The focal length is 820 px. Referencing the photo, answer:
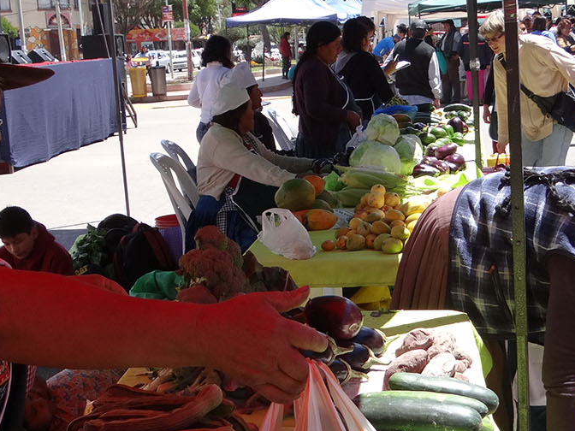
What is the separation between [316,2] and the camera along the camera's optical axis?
22088 millimetres

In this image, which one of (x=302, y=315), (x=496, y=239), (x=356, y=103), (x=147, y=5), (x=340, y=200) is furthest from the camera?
(x=147, y=5)

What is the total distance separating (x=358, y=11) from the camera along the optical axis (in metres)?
25.5

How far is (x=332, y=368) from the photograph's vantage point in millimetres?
2397

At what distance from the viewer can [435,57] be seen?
583 inches

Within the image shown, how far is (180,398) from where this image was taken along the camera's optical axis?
2078mm

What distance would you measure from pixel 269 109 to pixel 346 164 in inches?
209

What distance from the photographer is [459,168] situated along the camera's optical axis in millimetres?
6488

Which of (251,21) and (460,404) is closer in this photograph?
(460,404)

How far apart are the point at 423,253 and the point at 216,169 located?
268 centimetres

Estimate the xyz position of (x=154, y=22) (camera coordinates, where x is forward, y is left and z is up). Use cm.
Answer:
(5730, 897, 1320)

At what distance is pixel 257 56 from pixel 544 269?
49958mm

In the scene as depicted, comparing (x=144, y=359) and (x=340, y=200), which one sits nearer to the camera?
(x=144, y=359)

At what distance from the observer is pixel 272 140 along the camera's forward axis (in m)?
8.83

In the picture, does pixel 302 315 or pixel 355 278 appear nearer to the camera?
pixel 302 315

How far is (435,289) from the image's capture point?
3.34 m

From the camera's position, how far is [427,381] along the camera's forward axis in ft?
7.55

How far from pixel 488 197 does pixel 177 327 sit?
2108 millimetres

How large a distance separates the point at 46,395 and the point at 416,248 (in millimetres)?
1526

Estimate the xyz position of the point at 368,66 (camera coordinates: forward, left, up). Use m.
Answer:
(9.27, -0.93, 1.70)

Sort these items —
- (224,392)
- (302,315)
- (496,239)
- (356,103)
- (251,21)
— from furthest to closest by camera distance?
(251,21) → (356,103) → (496,239) → (224,392) → (302,315)

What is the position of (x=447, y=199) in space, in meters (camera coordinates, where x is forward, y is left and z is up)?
(3.32, -0.66, 0.07)

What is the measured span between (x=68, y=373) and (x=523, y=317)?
1.55 meters
